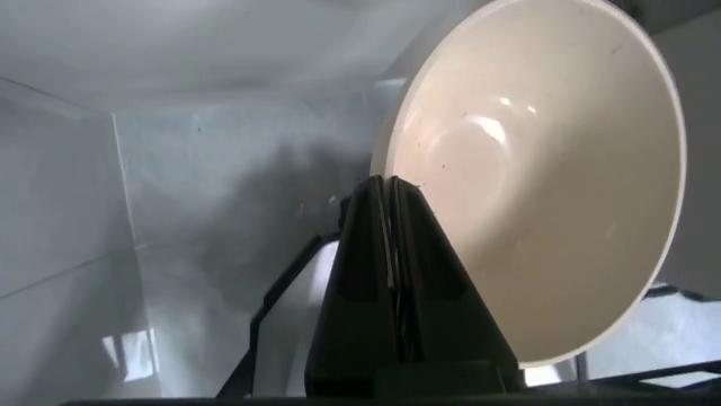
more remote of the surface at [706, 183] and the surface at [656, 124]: The surface at [706, 183]
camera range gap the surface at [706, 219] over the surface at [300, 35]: 16.8 cm
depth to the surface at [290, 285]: 48.2 cm
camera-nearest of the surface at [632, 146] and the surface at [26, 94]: The surface at [632, 146]
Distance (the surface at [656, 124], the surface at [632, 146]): 1.3 cm
